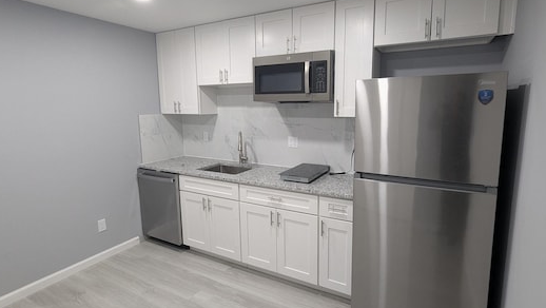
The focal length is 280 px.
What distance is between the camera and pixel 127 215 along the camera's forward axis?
3.21 m

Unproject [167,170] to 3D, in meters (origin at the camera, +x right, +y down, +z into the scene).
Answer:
(-1.11, 0.16, 3.02)

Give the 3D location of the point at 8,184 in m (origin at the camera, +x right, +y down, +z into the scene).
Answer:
(-2.05, 0.23, 2.31)

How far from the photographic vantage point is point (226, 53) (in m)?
2.79

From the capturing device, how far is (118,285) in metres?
2.60

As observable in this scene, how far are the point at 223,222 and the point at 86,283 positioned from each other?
1.29 metres

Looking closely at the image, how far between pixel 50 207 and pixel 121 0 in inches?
73.6

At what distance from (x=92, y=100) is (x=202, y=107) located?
1.03 meters

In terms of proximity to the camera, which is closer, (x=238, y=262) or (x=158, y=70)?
(x=238, y=262)

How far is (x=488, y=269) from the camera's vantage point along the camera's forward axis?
4.91 feet

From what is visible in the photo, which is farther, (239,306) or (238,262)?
(238,262)

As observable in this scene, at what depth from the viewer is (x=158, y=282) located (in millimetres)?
2622

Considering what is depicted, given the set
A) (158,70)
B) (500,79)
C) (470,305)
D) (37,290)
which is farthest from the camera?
(158,70)

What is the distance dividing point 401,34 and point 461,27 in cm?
37

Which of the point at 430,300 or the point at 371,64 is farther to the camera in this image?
the point at 371,64

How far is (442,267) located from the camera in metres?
1.60

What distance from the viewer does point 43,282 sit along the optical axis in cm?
259

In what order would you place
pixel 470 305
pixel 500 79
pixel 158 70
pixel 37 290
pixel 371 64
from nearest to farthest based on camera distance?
pixel 500 79, pixel 470 305, pixel 371 64, pixel 37 290, pixel 158 70

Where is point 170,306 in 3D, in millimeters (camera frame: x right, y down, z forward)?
(-801, 1196, 2312)

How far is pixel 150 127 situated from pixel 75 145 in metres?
0.78

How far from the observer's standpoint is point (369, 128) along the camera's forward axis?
5.59 ft

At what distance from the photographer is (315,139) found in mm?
2737

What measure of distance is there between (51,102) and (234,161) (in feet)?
5.79
